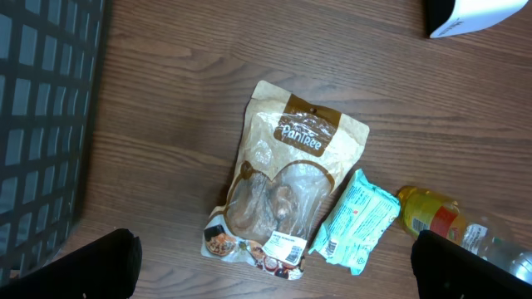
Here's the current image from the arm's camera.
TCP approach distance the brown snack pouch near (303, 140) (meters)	0.24
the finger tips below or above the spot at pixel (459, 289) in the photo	above
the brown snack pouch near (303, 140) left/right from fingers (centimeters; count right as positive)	5
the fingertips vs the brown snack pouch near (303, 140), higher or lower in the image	lower
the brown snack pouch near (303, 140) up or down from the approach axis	down
